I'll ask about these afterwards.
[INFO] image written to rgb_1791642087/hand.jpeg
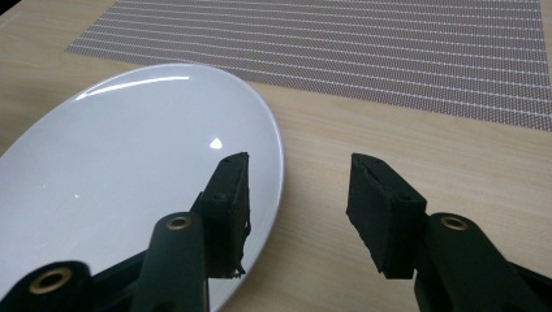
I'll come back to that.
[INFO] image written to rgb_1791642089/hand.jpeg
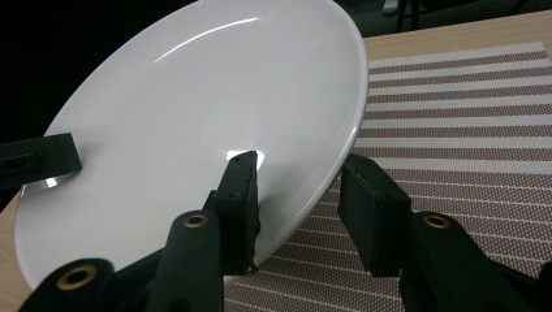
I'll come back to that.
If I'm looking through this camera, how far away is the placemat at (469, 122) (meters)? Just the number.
0.239
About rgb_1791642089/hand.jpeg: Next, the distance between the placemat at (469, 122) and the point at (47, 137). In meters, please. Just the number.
0.302
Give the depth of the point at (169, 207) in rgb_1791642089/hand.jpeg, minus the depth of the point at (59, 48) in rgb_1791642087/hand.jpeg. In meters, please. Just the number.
-0.198
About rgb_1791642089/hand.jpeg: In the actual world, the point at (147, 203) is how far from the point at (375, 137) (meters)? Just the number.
0.204
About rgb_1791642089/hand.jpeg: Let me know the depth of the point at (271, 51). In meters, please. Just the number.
0.149
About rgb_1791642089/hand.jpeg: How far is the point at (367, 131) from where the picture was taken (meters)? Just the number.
0.269
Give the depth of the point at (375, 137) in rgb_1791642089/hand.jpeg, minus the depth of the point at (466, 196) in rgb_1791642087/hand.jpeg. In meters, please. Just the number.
0.102
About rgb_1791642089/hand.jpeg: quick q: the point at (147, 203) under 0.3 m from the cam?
yes
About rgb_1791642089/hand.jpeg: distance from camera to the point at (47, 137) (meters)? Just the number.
0.152
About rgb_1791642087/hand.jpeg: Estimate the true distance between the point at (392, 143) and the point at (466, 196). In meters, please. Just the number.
0.052
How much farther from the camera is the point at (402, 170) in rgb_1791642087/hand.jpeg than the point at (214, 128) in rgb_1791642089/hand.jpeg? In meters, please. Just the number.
0.027
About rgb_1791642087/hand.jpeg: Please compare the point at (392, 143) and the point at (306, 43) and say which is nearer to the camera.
point at (392, 143)
